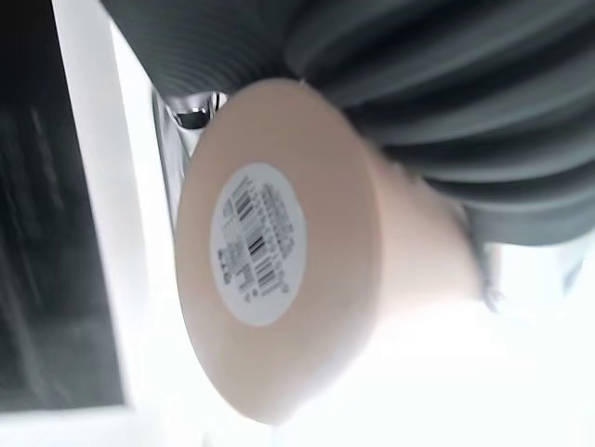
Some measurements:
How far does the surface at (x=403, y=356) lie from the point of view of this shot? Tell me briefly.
About 2.4 inches.
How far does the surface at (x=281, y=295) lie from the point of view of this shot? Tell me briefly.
About 2.7 inches.
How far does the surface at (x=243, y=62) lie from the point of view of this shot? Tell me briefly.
About 2.8 inches.
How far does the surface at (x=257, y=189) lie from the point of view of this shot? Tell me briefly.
About 2.8 inches.
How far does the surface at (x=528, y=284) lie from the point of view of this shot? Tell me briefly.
About 2.9 inches.
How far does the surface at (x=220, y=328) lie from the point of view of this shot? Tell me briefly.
About 3.3 inches.
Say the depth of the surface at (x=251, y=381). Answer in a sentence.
It's roughly 2.9 inches from the lens.
